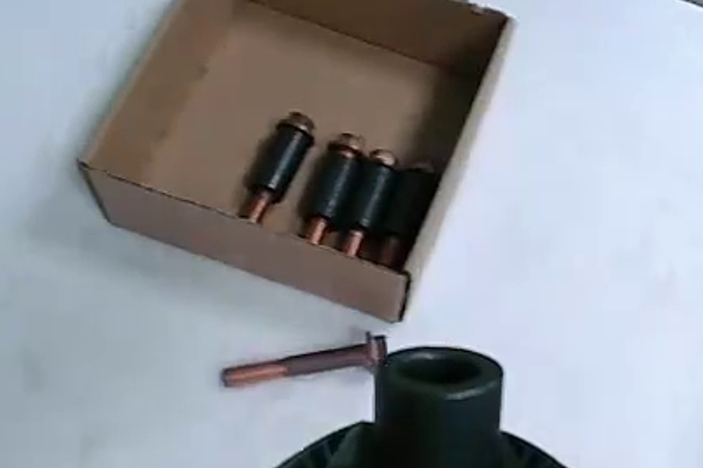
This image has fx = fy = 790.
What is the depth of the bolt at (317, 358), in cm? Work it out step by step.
True size ≈ 7.3 cm
Edges: (222, 370), (385, 350)
Apparent size = √((385 − 222)² + (370 − 350)²) = 164 px
Depth = focal length × true size / apparent size = 790 × 7.3 / 164 = 35.2 cm
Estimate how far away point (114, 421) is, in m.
0.35
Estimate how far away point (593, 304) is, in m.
0.40
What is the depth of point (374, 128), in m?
0.41
